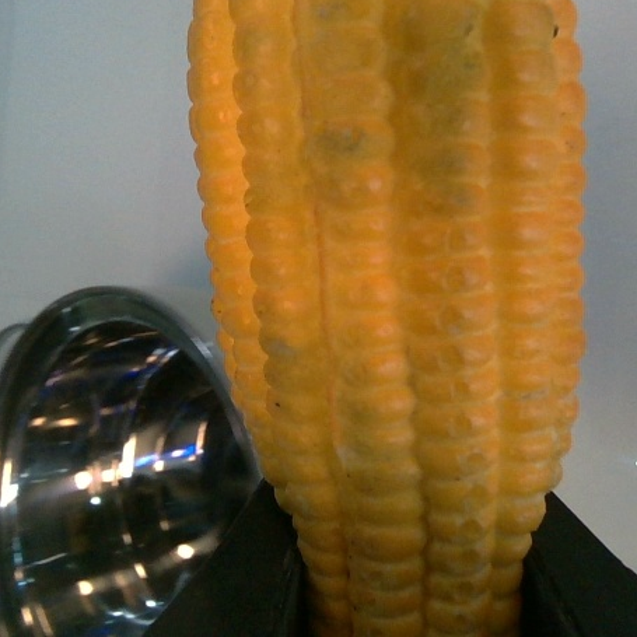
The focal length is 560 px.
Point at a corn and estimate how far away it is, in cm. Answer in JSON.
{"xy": [389, 112], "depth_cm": 6.0}
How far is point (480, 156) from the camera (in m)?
0.060
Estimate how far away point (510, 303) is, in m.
0.063
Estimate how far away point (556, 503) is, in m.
0.072
